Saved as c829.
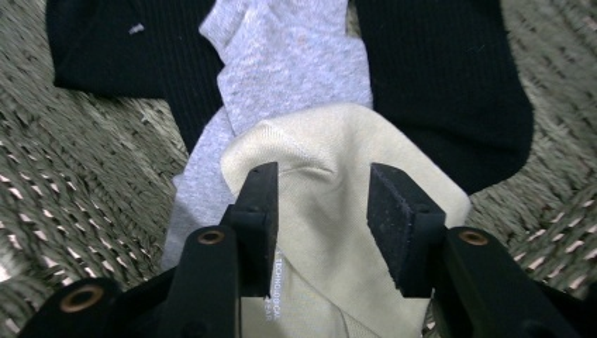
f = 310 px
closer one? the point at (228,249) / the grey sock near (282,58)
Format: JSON {"estimate": "point at (228,249)"}
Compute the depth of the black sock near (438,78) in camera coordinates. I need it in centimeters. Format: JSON {"estimate_cm": 15.4}
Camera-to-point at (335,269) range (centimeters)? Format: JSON {"estimate_cm": 14.7}
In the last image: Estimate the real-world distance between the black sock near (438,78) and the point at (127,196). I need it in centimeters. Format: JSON {"estimate_cm": 17.8}
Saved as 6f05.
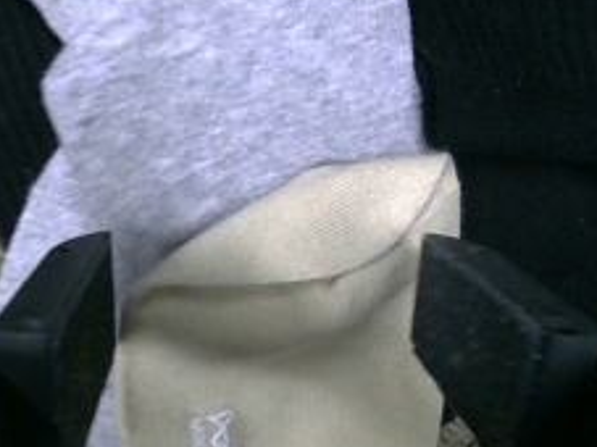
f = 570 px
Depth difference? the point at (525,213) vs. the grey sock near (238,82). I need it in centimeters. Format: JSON {"estimate_cm": 2.4}
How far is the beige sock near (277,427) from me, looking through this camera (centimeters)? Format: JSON {"estimate_cm": 12.7}
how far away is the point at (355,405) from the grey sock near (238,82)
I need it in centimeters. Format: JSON {"estimate_cm": 7.7}
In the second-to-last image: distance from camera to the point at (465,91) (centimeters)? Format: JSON {"estimate_cm": 15.4}
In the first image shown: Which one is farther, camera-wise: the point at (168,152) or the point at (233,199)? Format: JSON {"estimate": "point at (168,152)"}
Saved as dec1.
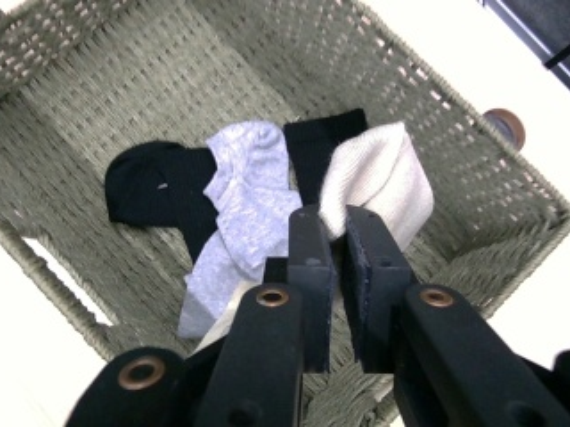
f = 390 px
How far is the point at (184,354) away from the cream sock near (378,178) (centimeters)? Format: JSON {"estimate_cm": 24.5}
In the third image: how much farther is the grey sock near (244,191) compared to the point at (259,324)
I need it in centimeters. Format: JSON {"estimate_cm": 25.1}
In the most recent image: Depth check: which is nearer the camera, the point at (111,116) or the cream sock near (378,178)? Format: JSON {"estimate": "cream sock near (378,178)"}
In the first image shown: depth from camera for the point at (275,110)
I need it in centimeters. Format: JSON {"estimate_cm": 14.0}
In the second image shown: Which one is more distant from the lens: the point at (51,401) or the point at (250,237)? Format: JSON {"estimate": "point at (250,237)"}
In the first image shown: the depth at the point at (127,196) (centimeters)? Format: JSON {"estimate_cm": 17.1}
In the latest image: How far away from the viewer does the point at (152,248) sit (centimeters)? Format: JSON {"estimate_cm": 33.3}
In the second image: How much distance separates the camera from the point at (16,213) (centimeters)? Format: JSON {"estimate_cm": 12.3}
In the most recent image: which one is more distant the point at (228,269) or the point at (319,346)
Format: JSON {"estimate": "point at (228,269)"}
